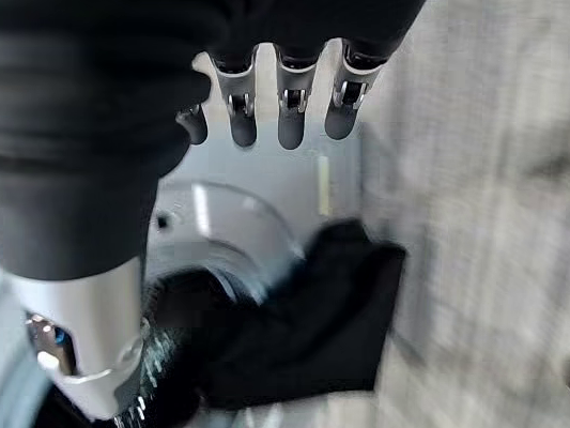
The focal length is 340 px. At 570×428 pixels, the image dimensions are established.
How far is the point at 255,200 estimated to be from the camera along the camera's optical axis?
395mm

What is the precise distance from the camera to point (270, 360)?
0.433 m

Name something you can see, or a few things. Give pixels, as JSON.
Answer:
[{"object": "hanging garment", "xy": [309, 314]}]

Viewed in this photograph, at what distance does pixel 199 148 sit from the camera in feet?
1.088

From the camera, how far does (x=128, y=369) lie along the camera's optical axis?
0.078 meters

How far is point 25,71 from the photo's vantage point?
0.131ft

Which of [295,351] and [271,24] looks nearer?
[271,24]

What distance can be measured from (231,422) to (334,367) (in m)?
0.163

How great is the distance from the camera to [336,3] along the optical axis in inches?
2.80

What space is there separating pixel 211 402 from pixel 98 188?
0.457 m

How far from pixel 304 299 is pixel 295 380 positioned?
105 millimetres

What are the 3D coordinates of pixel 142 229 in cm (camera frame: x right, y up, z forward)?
(-2.9, -0.3, 6.7)

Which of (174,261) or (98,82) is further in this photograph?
(174,261)

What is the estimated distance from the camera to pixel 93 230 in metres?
0.055

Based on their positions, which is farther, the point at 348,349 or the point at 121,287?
the point at 348,349

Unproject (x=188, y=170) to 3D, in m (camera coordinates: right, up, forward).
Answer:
(-0.094, 0.042, 0.324)

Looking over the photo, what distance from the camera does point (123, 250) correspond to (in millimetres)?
63

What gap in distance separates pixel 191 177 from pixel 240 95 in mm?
202
